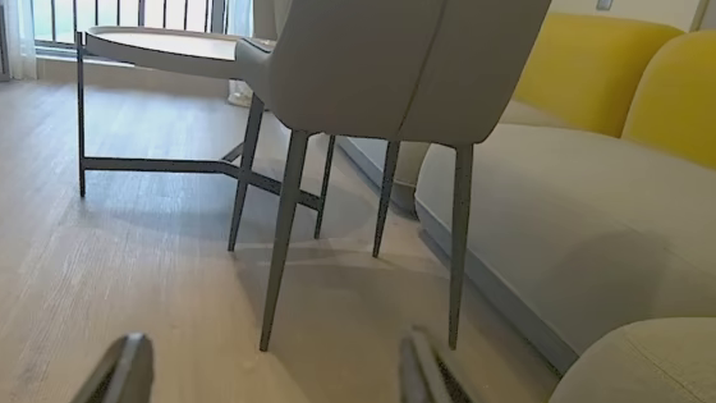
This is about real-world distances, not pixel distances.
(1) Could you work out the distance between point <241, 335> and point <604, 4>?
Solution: Roughly 228 cm.
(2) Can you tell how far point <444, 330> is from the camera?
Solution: 130 cm, roughly.
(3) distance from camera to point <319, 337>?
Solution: Around 119 cm.
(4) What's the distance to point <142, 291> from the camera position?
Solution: Estimated at 126 cm.
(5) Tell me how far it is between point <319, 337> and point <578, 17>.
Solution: Approximately 167 cm.
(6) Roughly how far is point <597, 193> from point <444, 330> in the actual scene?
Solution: They're about 39 cm apart.
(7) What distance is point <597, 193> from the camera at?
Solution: Roughly 118 cm from the viewpoint.
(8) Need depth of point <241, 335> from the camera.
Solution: 116 cm from the camera.
